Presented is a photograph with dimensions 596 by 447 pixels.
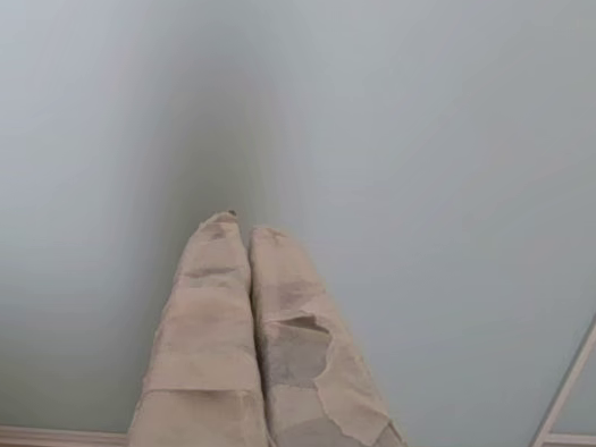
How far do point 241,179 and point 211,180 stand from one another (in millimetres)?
26

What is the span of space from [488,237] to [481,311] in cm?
8.8

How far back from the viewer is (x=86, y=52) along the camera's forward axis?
0.585 metres

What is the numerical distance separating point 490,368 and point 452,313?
9.3 cm

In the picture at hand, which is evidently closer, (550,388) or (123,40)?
(123,40)

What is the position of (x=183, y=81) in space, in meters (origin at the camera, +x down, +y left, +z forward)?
(-0.117, 0.096, 0.607)

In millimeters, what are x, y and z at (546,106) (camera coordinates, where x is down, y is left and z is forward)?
(-95, -200, 654)

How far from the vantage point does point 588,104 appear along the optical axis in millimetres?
659

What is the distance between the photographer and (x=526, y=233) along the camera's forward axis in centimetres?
72.0

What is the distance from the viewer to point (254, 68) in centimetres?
60.8

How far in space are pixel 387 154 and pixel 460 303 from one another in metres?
0.188

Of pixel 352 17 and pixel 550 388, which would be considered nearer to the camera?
pixel 352 17

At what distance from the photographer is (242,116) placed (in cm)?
62.8

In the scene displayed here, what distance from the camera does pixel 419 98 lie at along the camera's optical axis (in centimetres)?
63.7

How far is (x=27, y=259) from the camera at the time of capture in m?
0.680

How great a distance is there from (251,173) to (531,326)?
0.338 meters

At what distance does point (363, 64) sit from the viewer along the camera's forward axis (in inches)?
24.27

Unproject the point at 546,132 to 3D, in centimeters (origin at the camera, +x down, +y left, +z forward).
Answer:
(-7.5, -20.4, 66.7)

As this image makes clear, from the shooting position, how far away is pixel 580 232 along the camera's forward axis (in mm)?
728

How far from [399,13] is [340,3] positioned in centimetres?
4.6

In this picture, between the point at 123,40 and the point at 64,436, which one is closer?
the point at 123,40
